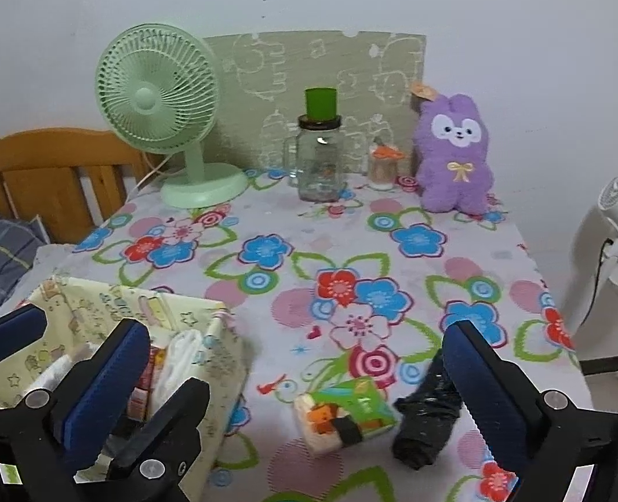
How do point (362, 413) and point (90, 59) compare, which is closer to the camera? Answer: Point (362, 413)
The green-and-white tissue pack at (344, 413) is how far from the camera? Answer: 266 mm
Estimate the distance from the camera to the pale yellow fabric storage box at (204, 345). Answer: 233 mm
